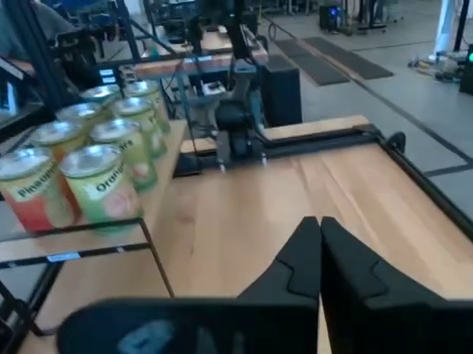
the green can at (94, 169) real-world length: 0.099 m.
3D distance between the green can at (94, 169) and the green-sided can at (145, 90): 0.284 m.
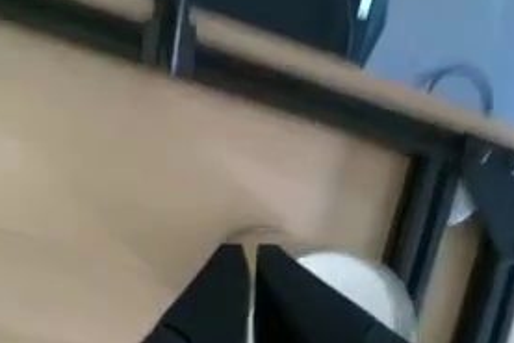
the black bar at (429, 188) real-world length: 0.067 m.
